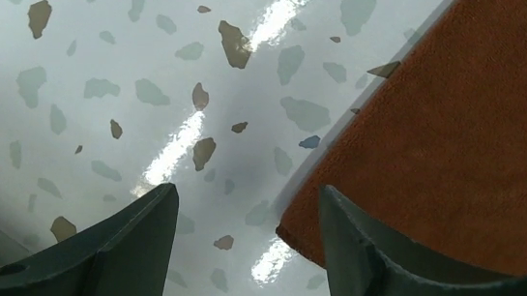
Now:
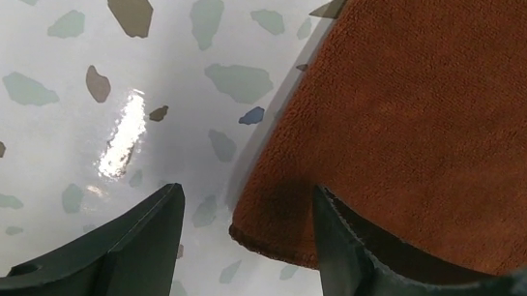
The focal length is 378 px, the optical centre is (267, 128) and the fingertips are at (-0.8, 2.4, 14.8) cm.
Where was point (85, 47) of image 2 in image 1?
[198, 69]
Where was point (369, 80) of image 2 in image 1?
[407, 129]
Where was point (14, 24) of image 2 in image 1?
[155, 45]
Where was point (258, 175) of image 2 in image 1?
[308, 187]
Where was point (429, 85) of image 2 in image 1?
[456, 142]
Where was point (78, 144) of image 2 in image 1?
[174, 140]
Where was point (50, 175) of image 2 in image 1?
[148, 160]
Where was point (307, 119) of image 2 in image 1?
[354, 150]
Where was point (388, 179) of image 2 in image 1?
[412, 213]
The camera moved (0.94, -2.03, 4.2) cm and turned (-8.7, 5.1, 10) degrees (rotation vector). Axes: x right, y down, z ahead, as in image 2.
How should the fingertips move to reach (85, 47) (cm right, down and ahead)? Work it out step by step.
Same point in image 1: (198, 69)
Lens distortion: small
Without the rotation = (198, 69) rotated by (8.7, -5.1, -10) degrees = (145, 23)
Disparity in x = 145 - 85 = 60 px
Pixels from centre = 145 - 267 = -122 px
Depth = (focal length · move right - pixels from centre · move ahead) / disparity = (378 · 0.94 - (-122) · 4.2) / 60 = (355.32 - (-512.4)) / 60 = 867.72 / 60 = 14.5 cm
Right of the camera = (x - centre x) · depth / focal length = (85 - 267) · 14.5 / 378 = -7.0 cm
Down from the camera = (y - centre y) · depth / focal length = (47 - 128) · 14.5 / 378 = -3.1 cm
Offset = (right, down, depth) - fingertips = (-7.0, -3.1, 14.5) - (-0.8, 2.4, 14.8) = (-6.2, -5.5, -0.3) cm
Would closing now pinch that exact spot? no
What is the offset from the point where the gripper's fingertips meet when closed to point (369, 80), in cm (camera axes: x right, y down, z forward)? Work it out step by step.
Same point in image 1: (407, 129)
Lens distortion: small
Without the rotation = (407, 129) rotated by (8.7, -5.1, -10) degrees = (365, 51)
Disparity in y = 51 - 80 = -29 px
Pixels from centre = 51 - 128 = -77 px
Depth = (focal length · move down - pixels from centre · move ahead) / disparity = (378 · (-2.03) - (-77) · 4.2) / (-29) = (-767.34 - (-323.4)) / (-29) = -443.94 / (-29) = 15.3 cm
Right of the camera = (x - centre x) · depth / focal length = (369 - 267) · 15.3 / 378 = 4.1 cm
Down from the camera = (y - centre y) · depth / focal length = (80 - 128) · 15.3 / 378 = -1.9 cm
Offset = (right, down, depth) - fingertips = (4.1, -1.9, 15.3) - (-0.8, 2.4, 14.8) = (4.9, -4.3, 0.5) cm
Would closing now pinch that exact spot? no
